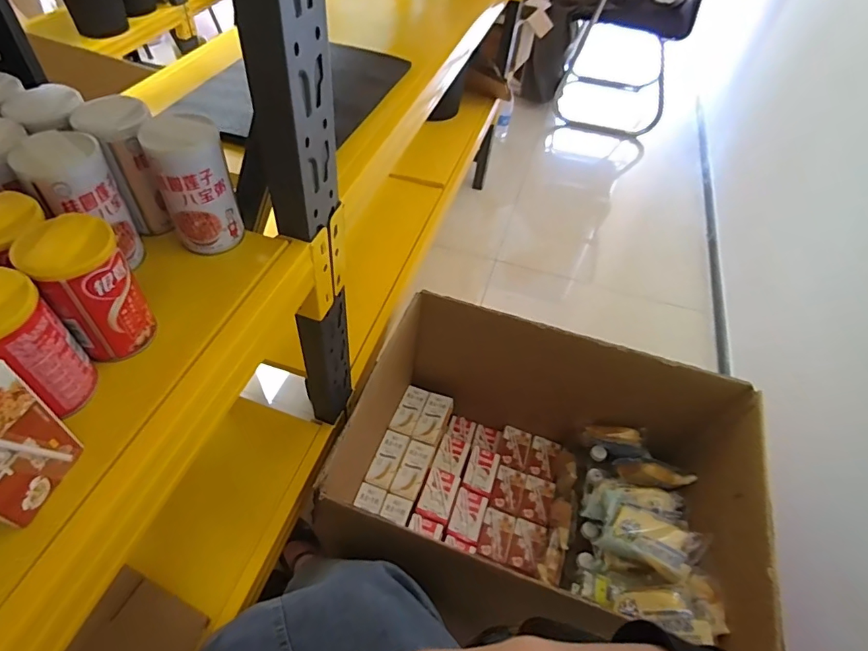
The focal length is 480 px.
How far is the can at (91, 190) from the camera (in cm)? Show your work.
Opposite edges: (25, 137), (144, 256)
Actual span ≈ 15.1 cm
Span in the image = √((144 − 25)² + (256 − 137)²) = 168 px
Distance = focal length × actual span / span in the image = 480 × 15.1 / 168 = 43.1 cm
